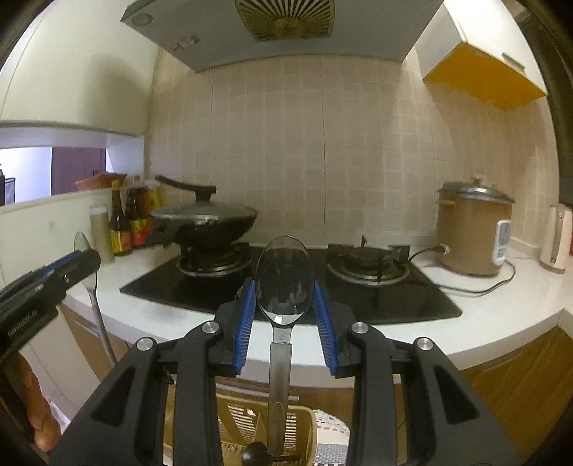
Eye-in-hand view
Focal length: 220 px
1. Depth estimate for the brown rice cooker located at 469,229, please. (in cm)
42.8cm
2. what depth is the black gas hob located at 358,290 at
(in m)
0.429m
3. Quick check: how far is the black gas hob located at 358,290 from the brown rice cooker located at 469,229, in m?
0.355m
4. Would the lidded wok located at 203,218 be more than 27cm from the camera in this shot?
yes
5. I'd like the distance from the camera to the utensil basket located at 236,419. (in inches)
6.5in
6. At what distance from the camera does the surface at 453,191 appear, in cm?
46.4cm
